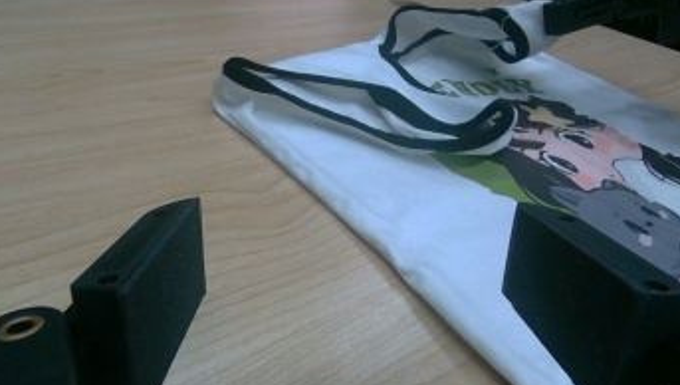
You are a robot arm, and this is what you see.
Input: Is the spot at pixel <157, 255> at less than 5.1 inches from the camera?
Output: yes
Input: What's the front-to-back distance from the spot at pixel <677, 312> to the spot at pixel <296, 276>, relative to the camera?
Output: 4 inches
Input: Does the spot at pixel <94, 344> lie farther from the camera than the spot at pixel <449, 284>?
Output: no
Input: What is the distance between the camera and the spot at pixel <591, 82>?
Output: 16 inches
